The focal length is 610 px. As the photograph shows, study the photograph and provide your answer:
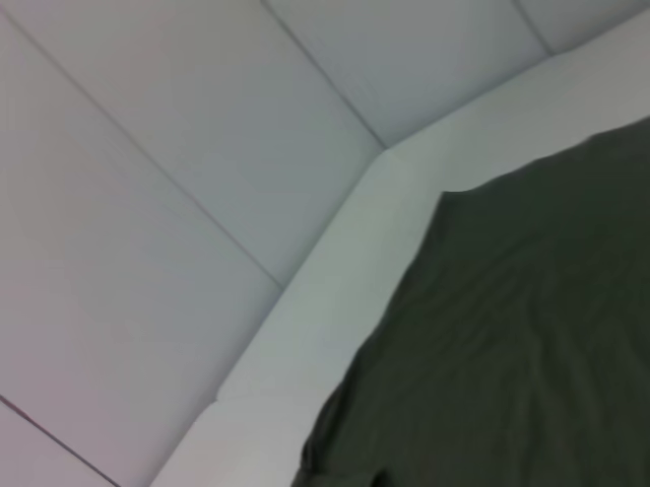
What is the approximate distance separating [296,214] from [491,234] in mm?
494

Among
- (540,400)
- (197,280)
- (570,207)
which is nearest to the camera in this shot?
(540,400)

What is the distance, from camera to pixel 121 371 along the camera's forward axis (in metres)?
0.85

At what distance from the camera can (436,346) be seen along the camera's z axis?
56.0cm

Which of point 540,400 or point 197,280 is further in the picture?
point 197,280

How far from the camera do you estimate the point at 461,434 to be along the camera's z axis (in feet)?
1.48

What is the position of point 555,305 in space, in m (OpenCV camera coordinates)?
(0.175, 0.047, 0.483)

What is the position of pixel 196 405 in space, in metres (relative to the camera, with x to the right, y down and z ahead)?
(-0.197, 0.235, 0.907)

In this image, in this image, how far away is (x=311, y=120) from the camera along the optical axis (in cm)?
112.2

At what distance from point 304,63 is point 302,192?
0.24 meters

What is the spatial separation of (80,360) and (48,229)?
180 mm

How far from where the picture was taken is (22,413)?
0.77 metres

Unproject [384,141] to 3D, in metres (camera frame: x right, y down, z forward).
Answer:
(0.103, -0.201, 1.183)

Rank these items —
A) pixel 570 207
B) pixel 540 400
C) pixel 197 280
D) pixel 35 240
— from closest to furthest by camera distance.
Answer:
1. pixel 540 400
2. pixel 570 207
3. pixel 35 240
4. pixel 197 280

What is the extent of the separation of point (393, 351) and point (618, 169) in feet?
0.88

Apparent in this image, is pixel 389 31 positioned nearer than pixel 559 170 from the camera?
No

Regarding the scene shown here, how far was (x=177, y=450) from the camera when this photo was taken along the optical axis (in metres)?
0.84

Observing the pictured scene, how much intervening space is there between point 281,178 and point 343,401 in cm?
54.9

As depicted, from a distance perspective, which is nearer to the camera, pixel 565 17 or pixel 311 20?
pixel 565 17

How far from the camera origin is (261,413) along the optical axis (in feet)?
2.42

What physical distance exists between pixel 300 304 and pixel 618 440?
599 millimetres

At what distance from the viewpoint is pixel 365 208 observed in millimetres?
1015

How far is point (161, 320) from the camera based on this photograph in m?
0.90
